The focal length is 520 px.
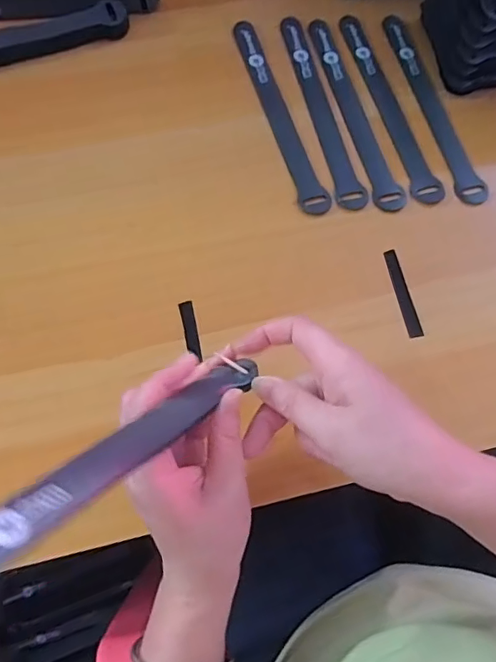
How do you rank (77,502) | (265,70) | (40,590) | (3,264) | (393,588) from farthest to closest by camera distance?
1. (40,590)
2. (265,70)
3. (3,264)
4. (393,588)
5. (77,502)

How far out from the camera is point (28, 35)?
1.522 feet

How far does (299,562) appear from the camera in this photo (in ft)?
1.319

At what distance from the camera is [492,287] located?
39.9 centimetres

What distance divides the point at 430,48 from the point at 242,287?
0.302 metres

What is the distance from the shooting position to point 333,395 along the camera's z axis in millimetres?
279

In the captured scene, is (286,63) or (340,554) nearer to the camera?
(340,554)

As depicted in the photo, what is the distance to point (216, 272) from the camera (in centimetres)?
40.9

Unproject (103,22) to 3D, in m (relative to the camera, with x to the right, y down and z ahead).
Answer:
(-0.129, -0.277, 0.460)

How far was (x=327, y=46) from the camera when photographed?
1.566 ft

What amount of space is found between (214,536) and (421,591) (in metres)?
0.164

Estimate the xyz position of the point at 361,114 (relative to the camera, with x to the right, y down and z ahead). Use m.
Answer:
(0.101, -0.193, 0.453)

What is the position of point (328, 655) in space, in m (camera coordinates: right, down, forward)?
(0.052, 0.209, 0.344)

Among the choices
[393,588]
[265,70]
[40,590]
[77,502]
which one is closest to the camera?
[77,502]

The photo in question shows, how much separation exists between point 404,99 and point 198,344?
11.50 inches

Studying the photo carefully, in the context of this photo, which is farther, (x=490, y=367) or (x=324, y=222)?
(x=324, y=222)

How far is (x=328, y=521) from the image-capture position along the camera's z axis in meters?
0.423

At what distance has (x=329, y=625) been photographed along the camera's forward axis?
14.06 inches

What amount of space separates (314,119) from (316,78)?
0.048 metres

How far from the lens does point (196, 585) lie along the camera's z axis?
0.929 ft

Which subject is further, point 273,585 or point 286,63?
point 286,63

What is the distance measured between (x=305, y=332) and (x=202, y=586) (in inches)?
5.81

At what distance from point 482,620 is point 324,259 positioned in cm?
26.1
